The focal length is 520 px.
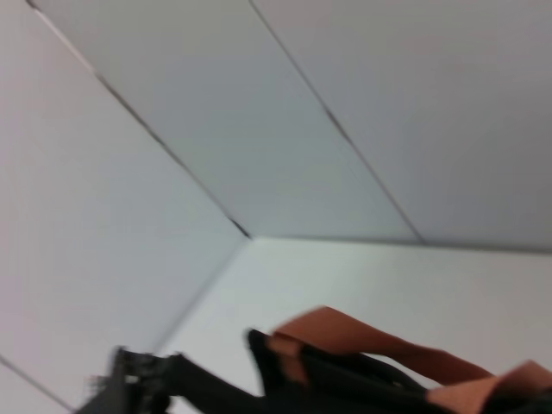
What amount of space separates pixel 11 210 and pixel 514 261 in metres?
0.657

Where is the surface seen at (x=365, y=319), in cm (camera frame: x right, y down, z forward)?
(9.8, 13.1, 61.3)

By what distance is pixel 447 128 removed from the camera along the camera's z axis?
459mm

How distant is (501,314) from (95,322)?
0.594 metres

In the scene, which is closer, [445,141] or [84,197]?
[445,141]

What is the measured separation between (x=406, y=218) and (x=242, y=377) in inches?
11.56

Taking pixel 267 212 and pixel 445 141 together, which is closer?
pixel 445 141

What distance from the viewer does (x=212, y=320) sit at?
83.5cm

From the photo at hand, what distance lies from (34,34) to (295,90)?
0.450 metres

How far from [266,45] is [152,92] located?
29.5cm

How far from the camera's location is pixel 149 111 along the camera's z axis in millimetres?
806

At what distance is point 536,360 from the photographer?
44.3 cm

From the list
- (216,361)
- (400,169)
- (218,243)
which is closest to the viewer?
(400,169)

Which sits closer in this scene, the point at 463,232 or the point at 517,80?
the point at 517,80

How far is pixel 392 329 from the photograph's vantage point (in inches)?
22.57

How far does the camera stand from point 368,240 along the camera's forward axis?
0.714 m

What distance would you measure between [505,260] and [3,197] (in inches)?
25.86

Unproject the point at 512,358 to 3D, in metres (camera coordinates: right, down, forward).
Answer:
(0.201, 0.131, 0.460)

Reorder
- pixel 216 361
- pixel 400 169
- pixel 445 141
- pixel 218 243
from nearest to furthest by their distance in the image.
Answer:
1. pixel 445 141
2. pixel 400 169
3. pixel 216 361
4. pixel 218 243

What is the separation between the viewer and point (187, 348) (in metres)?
0.820

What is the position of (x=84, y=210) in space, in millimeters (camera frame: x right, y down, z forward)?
(-303, 4, 806)

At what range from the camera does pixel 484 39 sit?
370mm

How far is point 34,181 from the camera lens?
0.765m
